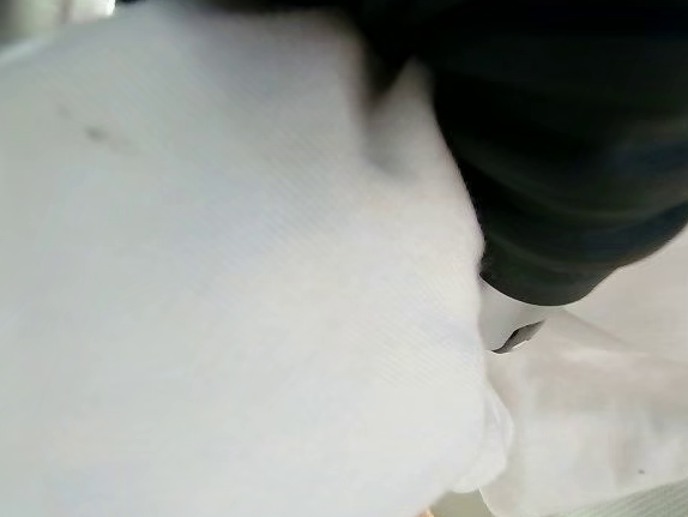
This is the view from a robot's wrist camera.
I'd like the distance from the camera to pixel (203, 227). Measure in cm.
Pixel (203, 227) sits about 5.3 cm away.
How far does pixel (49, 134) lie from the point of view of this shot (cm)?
It's roughly 4.6 cm from the lens.
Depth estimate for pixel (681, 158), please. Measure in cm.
The depth is 5.0 cm.
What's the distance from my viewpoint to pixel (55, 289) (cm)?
The depth is 4.7 cm.
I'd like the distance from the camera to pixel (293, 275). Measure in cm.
6.0 cm or so.
